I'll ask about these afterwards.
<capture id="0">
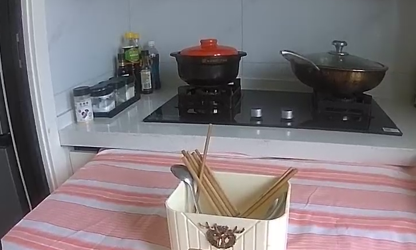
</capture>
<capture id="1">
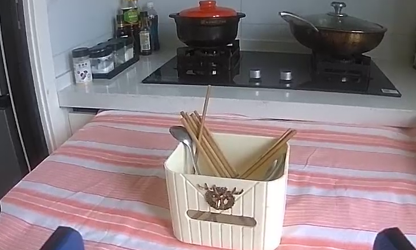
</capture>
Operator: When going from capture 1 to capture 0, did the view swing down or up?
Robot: up
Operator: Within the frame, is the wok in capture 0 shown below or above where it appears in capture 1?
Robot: below
